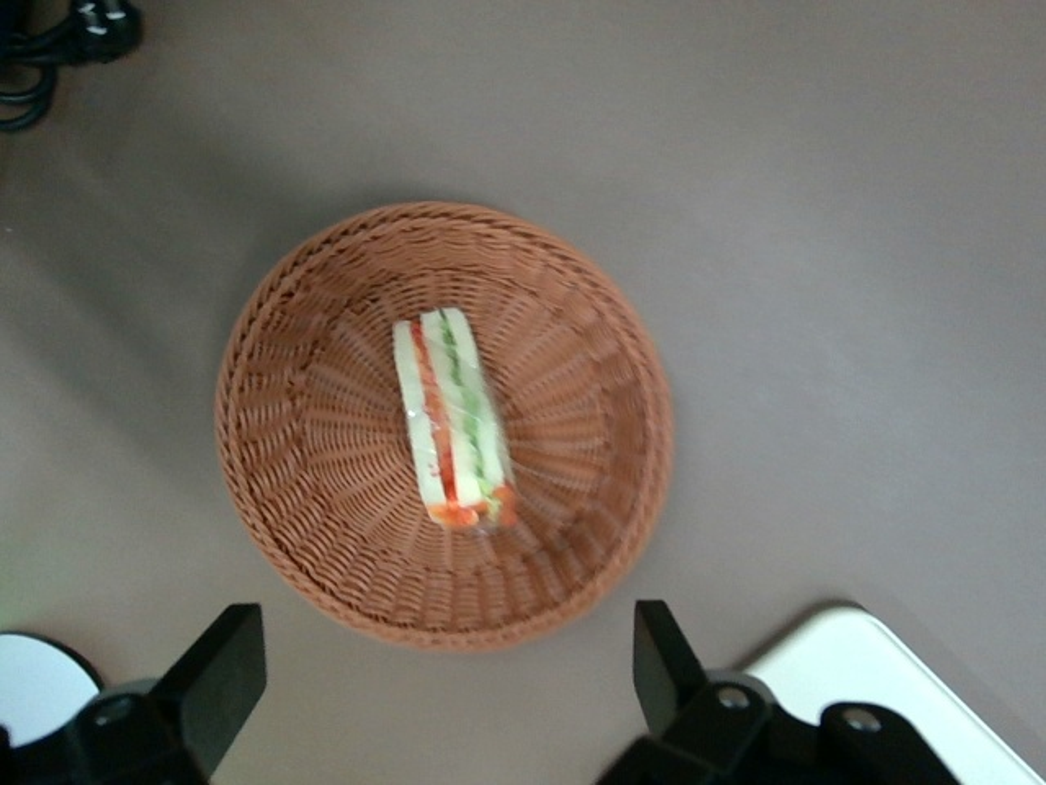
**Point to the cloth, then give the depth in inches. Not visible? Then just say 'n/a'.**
n/a

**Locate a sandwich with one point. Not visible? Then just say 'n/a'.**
453,419

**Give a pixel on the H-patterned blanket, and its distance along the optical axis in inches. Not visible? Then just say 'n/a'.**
n/a

